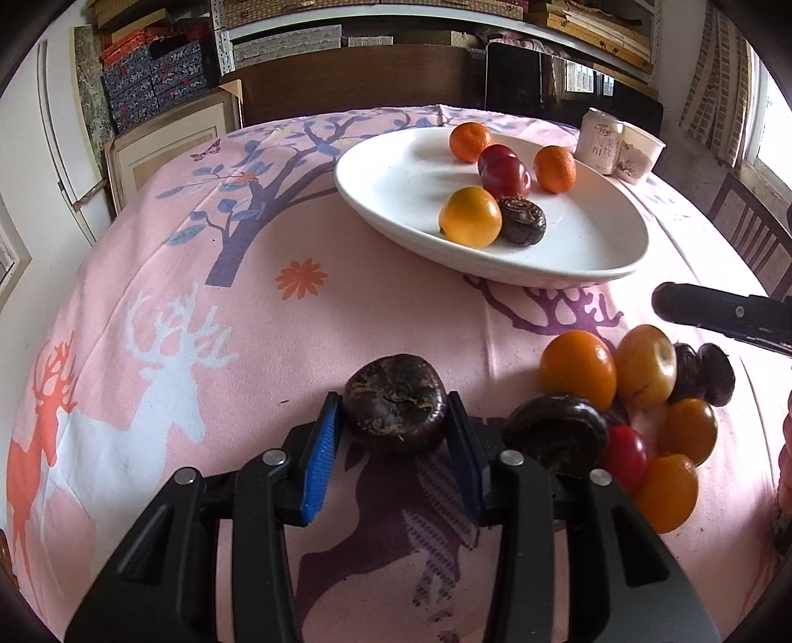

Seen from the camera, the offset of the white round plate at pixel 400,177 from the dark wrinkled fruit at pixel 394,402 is 1 centimeter to the right, 16 centimeters up and 14 centimeters forward.
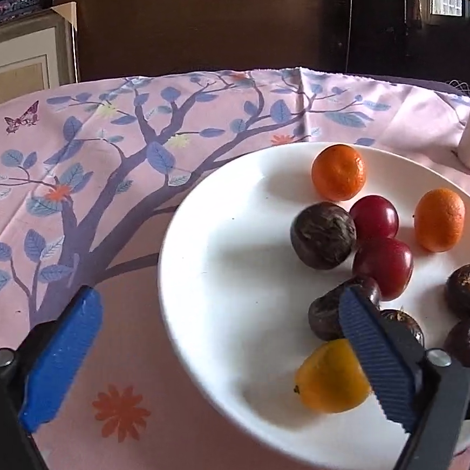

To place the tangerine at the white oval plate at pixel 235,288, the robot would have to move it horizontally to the left in the image.
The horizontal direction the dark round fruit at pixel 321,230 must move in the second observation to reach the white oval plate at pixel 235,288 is left.
